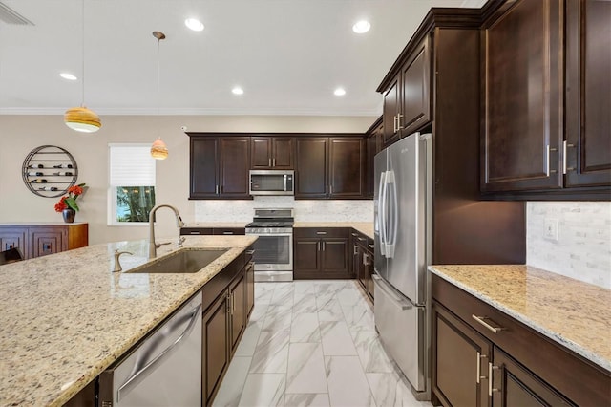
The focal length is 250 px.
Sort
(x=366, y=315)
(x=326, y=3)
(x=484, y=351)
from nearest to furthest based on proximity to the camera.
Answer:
(x=484, y=351) < (x=326, y=3) < (x=366, y=315)

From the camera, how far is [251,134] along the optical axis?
429cm

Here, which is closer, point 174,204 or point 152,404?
point 152,404

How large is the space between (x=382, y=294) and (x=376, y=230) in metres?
0.56

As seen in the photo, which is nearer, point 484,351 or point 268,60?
point 484,351

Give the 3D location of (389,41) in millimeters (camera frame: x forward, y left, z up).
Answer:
(2664, -887, 1718)

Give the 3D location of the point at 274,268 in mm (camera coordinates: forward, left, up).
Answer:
(4059, 502, -1058)

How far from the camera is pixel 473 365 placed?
1.24 meters

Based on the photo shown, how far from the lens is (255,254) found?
13.4ft

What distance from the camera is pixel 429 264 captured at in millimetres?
1636

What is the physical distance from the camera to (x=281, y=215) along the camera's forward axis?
15.1 feet

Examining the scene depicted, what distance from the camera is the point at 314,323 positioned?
8.88 feet

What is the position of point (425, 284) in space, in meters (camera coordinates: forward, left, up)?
(1.65, -0.79, -0.53)

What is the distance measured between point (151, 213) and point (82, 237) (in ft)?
12.8

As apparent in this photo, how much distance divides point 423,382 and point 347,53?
125 inches

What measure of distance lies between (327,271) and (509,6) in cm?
358

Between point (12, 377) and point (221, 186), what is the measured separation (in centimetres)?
390

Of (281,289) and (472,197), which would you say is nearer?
(472,197)

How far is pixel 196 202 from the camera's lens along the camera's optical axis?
467 cm

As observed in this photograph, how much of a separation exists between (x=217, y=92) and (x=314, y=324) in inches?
141

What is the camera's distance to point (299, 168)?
4359mm

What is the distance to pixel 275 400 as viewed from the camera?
1.69m

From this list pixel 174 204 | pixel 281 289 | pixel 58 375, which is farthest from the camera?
pixel 174 204
